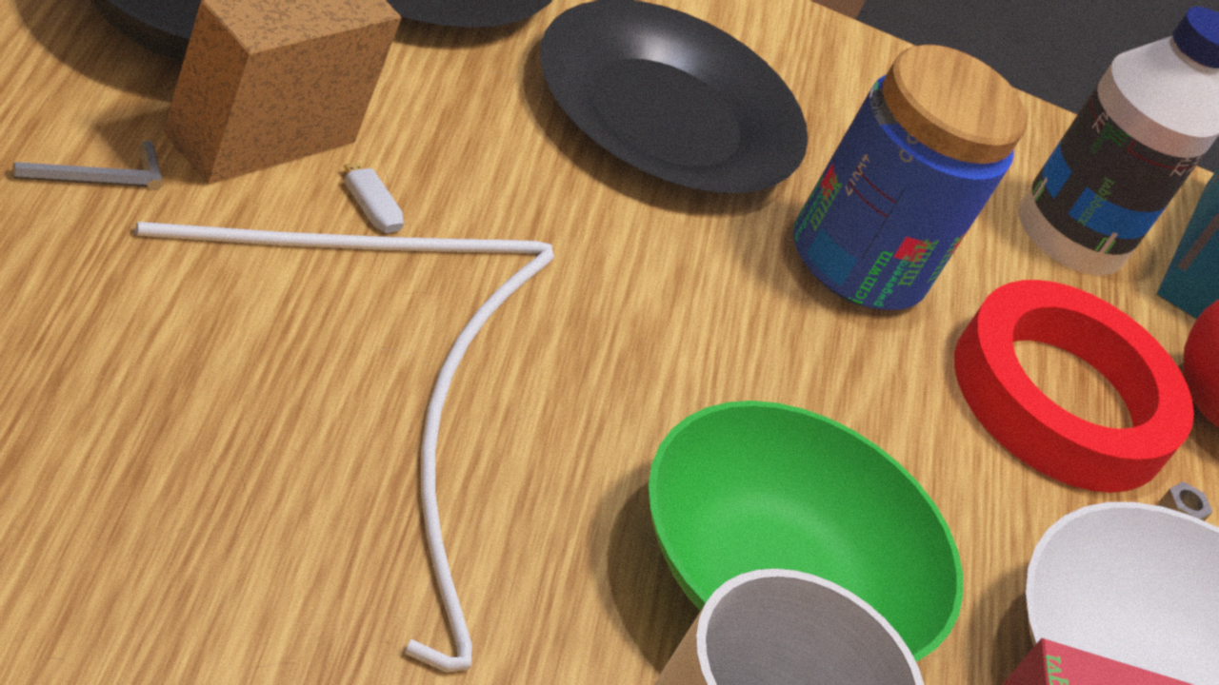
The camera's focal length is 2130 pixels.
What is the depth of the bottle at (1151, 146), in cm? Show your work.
Real size ≈ 6.1 cm
Edge pixels: (1086, 102), (1190, 173)
Size in the image = √((1190 − 1086)² + (173 − 102)²) = 126 px
Depth = focal length × real size / size in the image = 2130 × 6.1 / 126 = 103.1 cm
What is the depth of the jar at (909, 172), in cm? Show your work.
Real size ≈ 12.4 cm
Edge pixels: (833, 291), (982, 62)
Size in the image = √((982 − 833)² + (291 − 62)²) = 273 px
Depth = focal length × real size / size in the image = 2130 × 12.4 / 273 = 96.7 cm
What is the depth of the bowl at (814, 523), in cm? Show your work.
Real size ≈ 13.2 cm
Edge pixels: (648, 484), (959, 558)
Size in the image = √((959 − 648)² + (558 − 484)²) = 320 px
Depth = focal length × real size / size in the image = 2130 × 13.2 / 320 = 87.9 cm
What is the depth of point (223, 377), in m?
0.823
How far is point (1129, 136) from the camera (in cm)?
103.0
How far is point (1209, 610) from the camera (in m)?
0.917
